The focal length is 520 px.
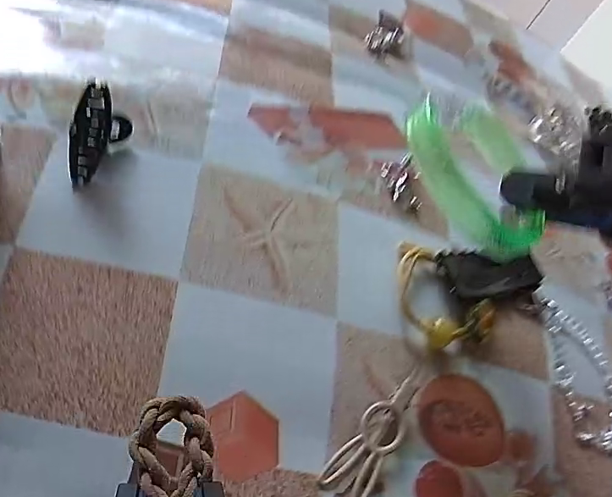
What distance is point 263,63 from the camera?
0.292 meters

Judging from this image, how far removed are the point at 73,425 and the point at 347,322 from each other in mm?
118

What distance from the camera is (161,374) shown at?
0.574 ft

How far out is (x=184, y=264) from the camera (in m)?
0.202

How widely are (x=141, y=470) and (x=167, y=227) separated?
0.117 m

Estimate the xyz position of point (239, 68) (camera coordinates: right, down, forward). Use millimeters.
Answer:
(-32, -102, 281)

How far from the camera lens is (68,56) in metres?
0.243

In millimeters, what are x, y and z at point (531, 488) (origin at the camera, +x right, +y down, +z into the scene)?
(115, 105, 217)

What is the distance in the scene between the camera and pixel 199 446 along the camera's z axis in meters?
0.120

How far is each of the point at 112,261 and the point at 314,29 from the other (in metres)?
0.225

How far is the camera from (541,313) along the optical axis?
278mm

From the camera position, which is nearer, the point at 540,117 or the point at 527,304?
the point at 527,304

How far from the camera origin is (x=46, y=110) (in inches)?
8.62

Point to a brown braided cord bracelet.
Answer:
(171, 455)

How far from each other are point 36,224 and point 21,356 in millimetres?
56

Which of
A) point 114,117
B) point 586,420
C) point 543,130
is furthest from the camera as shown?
point 543,130

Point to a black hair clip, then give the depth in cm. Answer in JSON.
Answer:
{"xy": [92, 134], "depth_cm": 20.0}

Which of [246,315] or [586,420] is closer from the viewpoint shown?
[246,315]

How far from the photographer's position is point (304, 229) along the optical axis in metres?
0.235

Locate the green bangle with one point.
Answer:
(455, 180)
